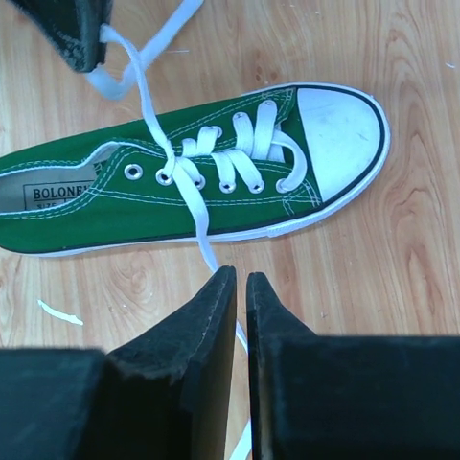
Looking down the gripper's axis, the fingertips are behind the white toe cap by 12 cm.
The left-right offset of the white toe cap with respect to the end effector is 6 cm right.
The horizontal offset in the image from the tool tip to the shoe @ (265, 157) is 1 cm right.
